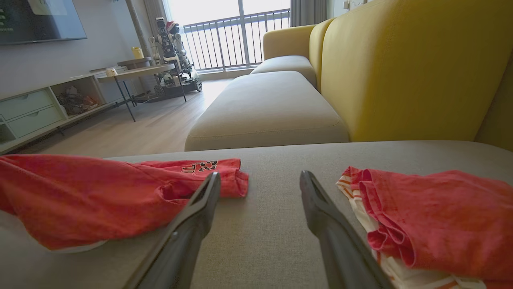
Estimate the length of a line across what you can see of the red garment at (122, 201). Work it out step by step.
Actual span ≈ 9.4 cm
Opposite edges: (122, 237), (124, 162)
Span in pixels = √((124 − 122)² + (237 − 162)²) = 75 px
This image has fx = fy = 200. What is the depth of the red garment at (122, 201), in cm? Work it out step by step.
Depth = focal length × actual span / span in pixels = 200 × 9.4 / 75 = 25.1 cm
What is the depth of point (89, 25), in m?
2.180
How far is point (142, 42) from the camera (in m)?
2.715
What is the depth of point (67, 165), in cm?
24.8
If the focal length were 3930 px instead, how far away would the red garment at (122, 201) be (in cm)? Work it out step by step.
Depth = focal length × actual span / span in pixels = 3930 × 9.4 / 75 = 492.6 cm
